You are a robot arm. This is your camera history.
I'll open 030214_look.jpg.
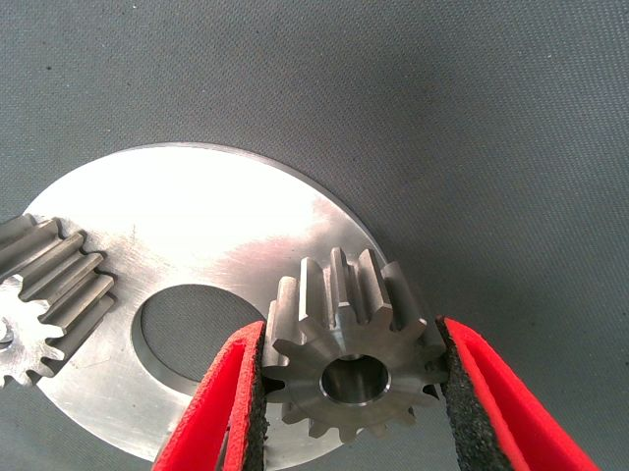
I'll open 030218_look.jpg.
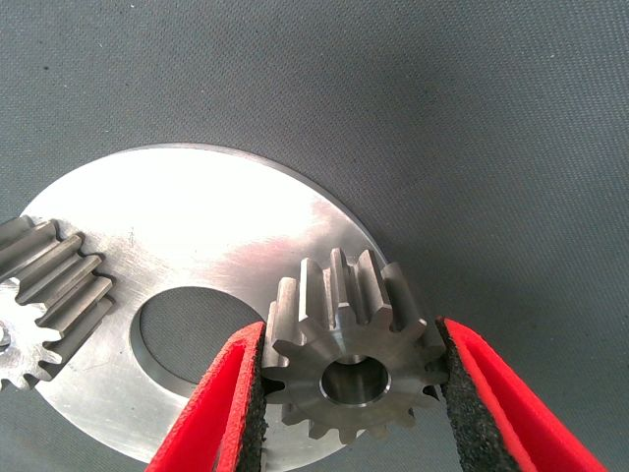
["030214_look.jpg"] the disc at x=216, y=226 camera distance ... 0.11 m
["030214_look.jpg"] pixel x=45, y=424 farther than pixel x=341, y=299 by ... 0.08 m
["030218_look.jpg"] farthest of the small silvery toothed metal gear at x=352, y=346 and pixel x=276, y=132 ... pixel x=276, y=132
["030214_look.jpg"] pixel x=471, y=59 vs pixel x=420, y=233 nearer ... pixel x=471, y=59
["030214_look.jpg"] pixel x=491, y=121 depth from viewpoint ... 0.10 m
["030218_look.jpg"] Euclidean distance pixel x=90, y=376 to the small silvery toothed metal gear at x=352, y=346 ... 0.11 m
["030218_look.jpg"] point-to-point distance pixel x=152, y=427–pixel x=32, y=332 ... 0.07 m
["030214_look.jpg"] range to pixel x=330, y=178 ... 0.11 m
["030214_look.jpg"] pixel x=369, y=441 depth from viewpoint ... 0.16 m
